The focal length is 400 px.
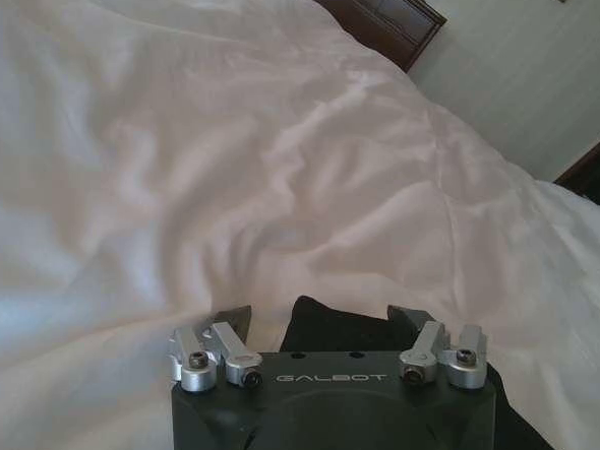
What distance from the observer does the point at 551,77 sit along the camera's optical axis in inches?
113.45

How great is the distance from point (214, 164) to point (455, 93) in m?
3.202

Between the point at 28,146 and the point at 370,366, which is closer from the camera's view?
the point at 370,366

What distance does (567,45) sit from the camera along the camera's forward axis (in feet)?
9.100

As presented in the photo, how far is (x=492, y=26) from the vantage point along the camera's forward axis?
281.5 centimetres

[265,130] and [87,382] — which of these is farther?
[265,130]

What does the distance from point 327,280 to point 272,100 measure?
0.259 m

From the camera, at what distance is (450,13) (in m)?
2.826

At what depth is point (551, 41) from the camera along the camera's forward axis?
2782 mm

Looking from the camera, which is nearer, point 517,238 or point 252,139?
point 252,139

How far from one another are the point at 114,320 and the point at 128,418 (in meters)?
0.041

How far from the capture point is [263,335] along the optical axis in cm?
20.0

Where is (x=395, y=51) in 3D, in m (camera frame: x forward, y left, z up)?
(2.578, -0.613, 1.121)

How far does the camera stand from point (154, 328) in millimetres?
165

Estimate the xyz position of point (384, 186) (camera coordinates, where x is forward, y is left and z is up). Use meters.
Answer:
(0.437, -0.092, 0.042)

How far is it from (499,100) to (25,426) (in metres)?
3.460

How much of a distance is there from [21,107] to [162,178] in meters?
0.077

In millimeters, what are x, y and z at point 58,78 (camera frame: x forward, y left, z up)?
(232, 141, 86)

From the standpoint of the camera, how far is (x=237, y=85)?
409mm

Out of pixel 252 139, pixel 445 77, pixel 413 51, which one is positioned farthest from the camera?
pixel 445 77

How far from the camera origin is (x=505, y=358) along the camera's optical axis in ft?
1.033

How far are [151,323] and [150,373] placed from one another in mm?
21

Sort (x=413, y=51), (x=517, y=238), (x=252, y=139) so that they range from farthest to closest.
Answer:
1. (x=413, y=51)
2. (x=517, y=238)
3. (x=252, y=139)
